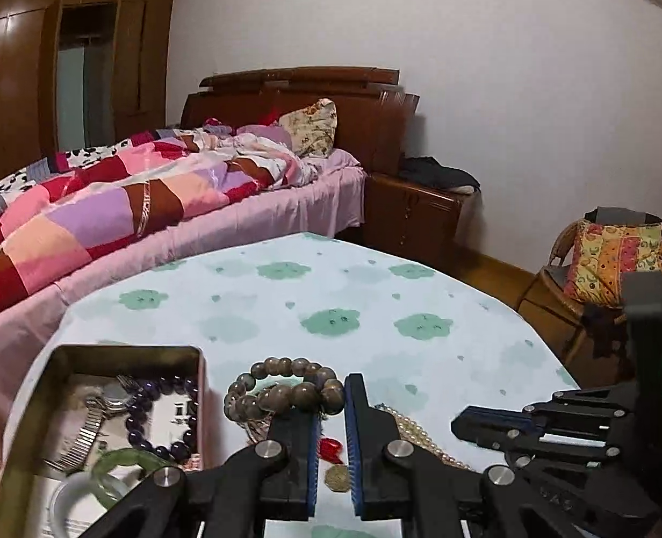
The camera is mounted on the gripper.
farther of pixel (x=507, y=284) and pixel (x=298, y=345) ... Pixel (x=507, y=284).
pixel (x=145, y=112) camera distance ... 2.81 m.
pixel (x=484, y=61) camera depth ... 1.44 m.
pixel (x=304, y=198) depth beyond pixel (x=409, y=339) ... 1.01 m.
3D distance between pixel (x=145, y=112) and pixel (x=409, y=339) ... 3.65 m.
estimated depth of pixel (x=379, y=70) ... 1.67 m.
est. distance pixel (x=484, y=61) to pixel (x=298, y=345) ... 1.90 m.
